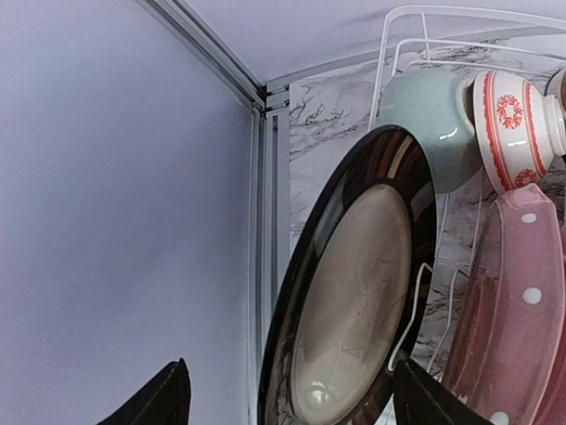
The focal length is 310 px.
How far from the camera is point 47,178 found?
19.0 centimetres

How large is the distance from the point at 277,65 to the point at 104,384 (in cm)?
44.7

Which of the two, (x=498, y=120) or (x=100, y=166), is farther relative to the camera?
(x=100, y=166)

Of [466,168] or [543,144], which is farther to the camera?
[466,168]

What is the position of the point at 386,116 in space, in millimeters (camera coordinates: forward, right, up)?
(243, 86, 80)

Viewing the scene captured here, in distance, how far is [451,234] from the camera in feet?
0.908

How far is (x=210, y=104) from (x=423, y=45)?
0.295 metres

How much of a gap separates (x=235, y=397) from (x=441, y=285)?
0.283 m

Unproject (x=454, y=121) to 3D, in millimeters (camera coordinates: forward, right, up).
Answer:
(206, 129, 69)

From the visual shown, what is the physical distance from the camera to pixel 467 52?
0.313m

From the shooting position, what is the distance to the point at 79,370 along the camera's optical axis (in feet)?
0.609

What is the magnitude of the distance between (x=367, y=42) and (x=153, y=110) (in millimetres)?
287

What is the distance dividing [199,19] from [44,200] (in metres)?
0.285

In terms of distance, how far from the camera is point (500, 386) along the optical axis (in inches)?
3.22

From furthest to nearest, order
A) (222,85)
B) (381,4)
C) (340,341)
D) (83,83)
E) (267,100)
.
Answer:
(267,100), (222,85), (381,4), (83,83), (340,341)

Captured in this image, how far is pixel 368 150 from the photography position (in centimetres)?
13.3

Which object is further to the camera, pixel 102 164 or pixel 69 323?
pixel 102 164

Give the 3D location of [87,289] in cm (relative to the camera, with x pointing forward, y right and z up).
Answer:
(21.1, -15.6, -6.1)

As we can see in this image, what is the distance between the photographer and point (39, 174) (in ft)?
0.603

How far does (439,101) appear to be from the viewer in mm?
211

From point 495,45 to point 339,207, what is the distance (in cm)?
37.0

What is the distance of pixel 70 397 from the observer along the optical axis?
17.1 cm

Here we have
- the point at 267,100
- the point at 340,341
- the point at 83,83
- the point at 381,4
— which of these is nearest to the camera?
the point at 340,341
